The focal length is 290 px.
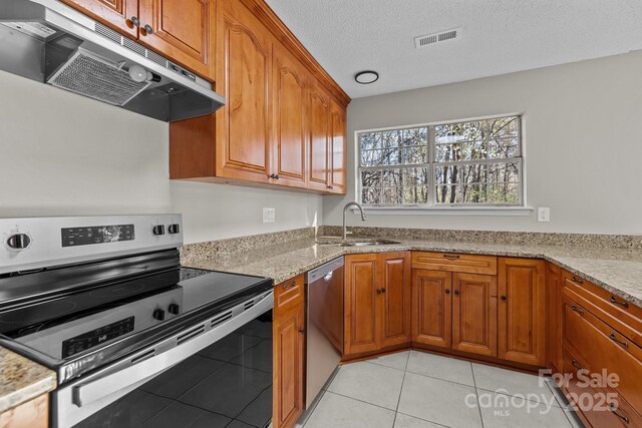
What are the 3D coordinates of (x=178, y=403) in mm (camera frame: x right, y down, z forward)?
(-401, 532, 826)

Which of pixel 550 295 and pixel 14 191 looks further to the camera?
pixel 550 295

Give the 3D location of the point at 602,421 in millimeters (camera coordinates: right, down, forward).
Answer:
(1258, 929, 1316)

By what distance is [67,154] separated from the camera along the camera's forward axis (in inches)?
45.3

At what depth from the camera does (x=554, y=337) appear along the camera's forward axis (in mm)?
1907

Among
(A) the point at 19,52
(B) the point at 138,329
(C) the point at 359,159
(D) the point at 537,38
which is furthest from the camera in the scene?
(C) the point at 359,159

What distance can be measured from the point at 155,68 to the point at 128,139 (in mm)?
496

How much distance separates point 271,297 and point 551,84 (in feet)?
9.32

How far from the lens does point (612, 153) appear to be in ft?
7.50

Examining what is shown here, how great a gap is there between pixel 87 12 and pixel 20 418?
1.09 meters

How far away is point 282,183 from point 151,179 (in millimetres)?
750

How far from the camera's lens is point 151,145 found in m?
1.47

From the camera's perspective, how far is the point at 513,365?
6.92 feet

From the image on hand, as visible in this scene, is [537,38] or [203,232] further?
[537,38]

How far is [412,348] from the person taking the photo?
2.39 m

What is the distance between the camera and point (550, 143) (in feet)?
8.09

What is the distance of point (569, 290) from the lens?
5.57 feet

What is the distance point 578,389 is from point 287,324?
156cm

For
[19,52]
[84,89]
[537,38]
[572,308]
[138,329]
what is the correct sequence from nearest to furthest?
[138,329] < [19,52] < [84,89] < [572,308] < [537,38]

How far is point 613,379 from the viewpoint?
1238mm

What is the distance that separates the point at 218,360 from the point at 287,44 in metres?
1.89

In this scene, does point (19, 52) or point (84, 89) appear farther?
point (84, 89)

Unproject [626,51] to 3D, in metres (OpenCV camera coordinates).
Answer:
(2.30, -1.23, 2.22)
